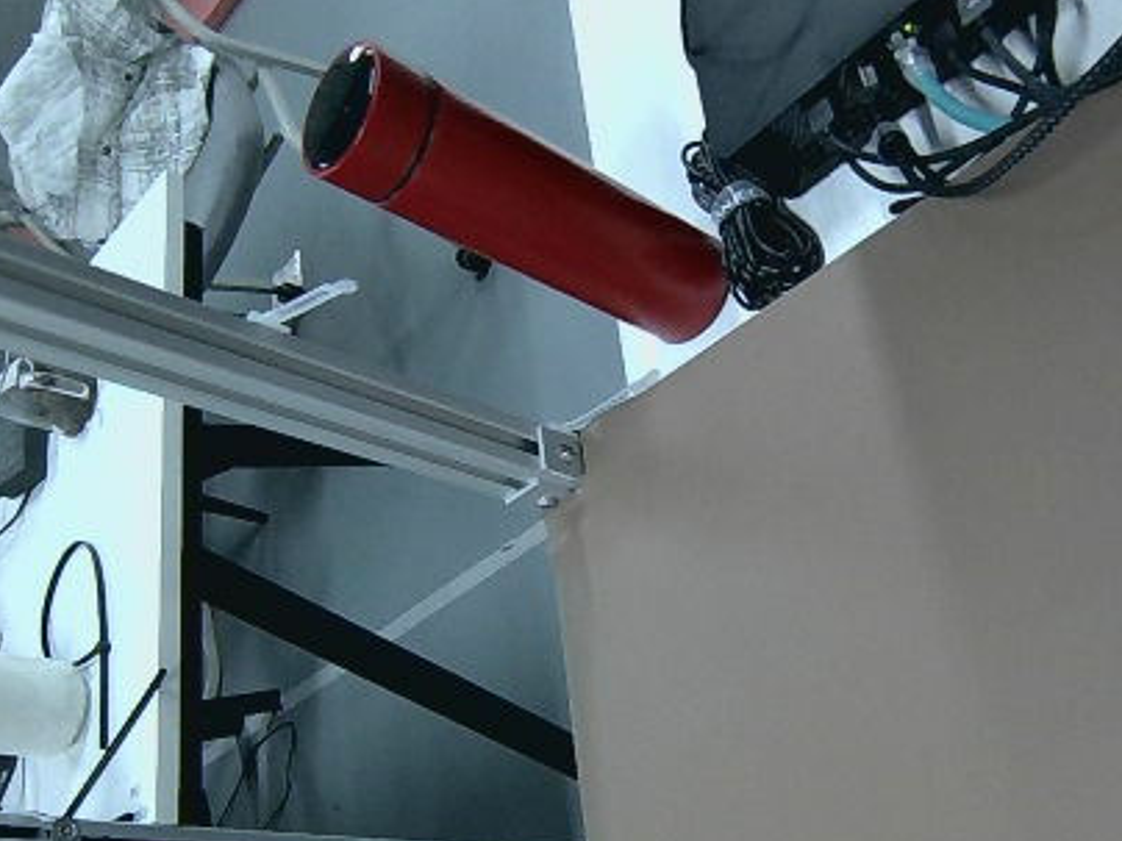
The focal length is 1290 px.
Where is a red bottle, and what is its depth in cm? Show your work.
Pixel: (526, 195)
Endpoints: (315, 93), (716, 321)
Size in pixels = sqrt((716 - 315)^2 + (321 - 93)^2) = 461 px
True size ≈ 22.8 cm
Depth = focal length * true size / size in pixels = 1290 * 22.8 / 461 = 63.8 cm
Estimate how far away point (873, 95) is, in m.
0.581
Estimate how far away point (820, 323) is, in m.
0.581
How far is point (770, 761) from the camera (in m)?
0.564
